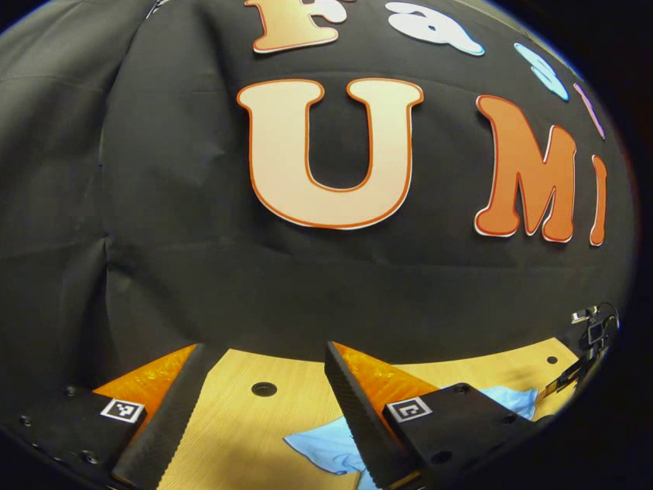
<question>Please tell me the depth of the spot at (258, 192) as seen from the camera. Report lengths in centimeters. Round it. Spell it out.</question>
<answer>Forty-five centimetres</answer>
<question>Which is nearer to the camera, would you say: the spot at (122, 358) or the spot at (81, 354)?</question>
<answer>The spot at (81, 354)</answer>
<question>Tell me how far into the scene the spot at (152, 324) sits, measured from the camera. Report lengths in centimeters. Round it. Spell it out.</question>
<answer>Forty-three centimetres</answer>
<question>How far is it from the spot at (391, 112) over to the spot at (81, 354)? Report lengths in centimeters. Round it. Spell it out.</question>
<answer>Eighty-two centimetres</answer>
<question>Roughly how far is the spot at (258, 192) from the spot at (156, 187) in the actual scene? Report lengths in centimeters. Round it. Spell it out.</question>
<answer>Twenty-two centimetres</answer>
